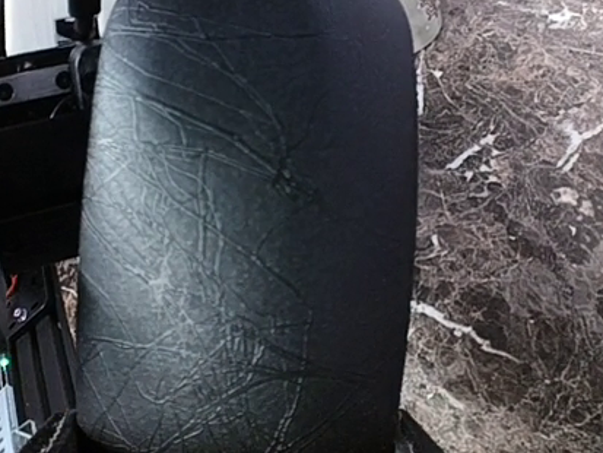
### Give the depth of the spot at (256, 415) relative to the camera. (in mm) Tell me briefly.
Seen from the camera, the spot at (256, 415) lies at a depth of 77 mm.

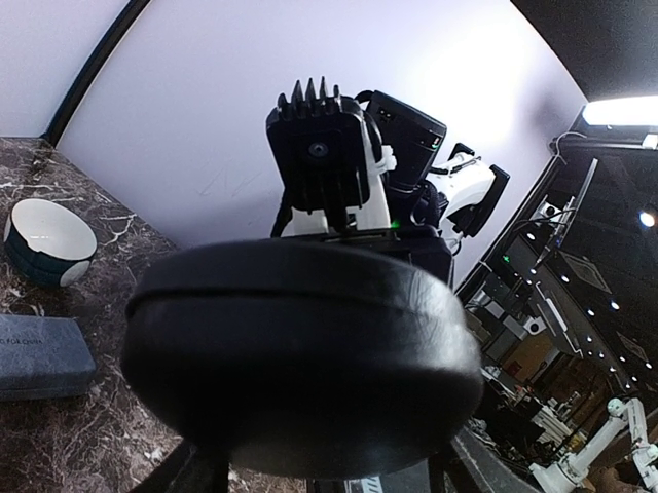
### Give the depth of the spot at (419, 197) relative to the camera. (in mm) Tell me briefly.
Seen from the camera, the spot at (419, 197) lies at a depth of 267 mm.

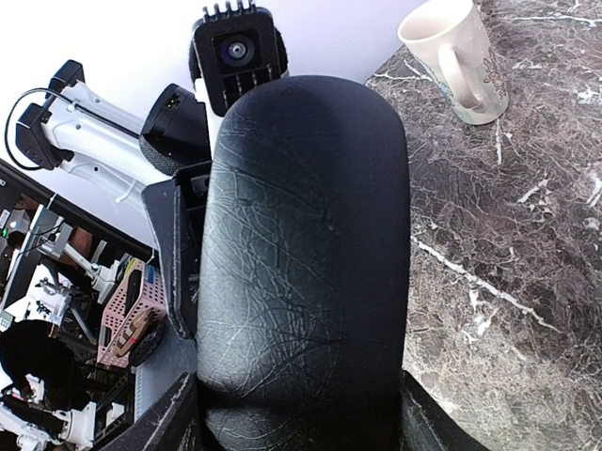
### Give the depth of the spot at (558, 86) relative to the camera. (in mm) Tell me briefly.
Seen from the camera, the spot at (558, 86) lies at a depth of 264 mm.

